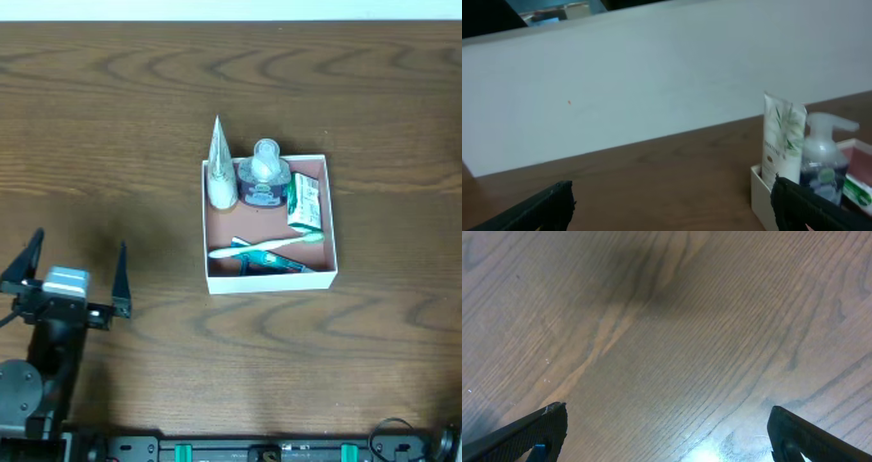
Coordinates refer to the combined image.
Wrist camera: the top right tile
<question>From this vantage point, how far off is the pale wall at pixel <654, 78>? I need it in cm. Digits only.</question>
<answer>59.0</answer>
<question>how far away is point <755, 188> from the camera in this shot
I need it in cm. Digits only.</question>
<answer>32.4</answer>
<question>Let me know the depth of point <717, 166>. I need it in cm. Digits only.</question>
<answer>48.5</answer>
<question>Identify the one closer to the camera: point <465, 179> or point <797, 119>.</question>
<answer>point <797, 119></answer>
